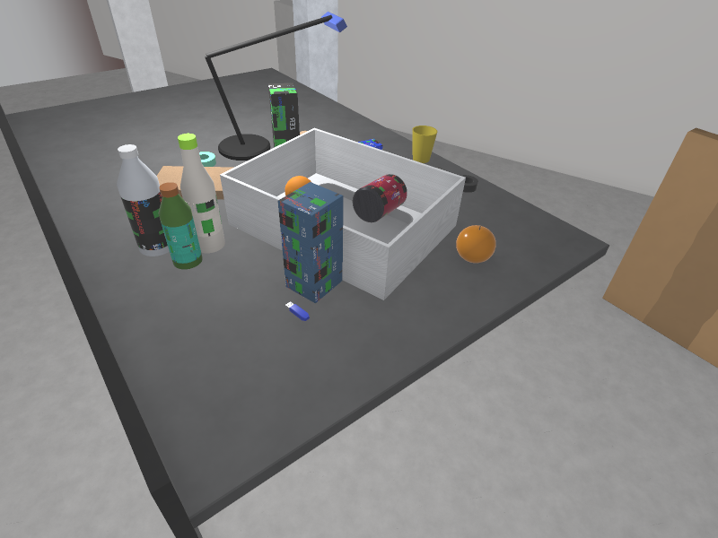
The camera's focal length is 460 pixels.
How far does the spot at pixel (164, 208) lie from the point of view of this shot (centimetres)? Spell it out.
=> Seventy-nine centimetres
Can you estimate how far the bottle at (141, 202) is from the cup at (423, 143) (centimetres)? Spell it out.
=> Seventy-one centimetres
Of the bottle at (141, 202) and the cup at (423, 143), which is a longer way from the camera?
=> The cup
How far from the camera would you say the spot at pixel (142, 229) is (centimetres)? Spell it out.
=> Eighty-six centimetres
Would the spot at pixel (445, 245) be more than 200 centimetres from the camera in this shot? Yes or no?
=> No
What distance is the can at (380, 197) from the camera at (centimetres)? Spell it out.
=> Eighty-nine centimetres
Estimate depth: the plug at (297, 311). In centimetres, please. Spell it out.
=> Seventy-eight centimetres
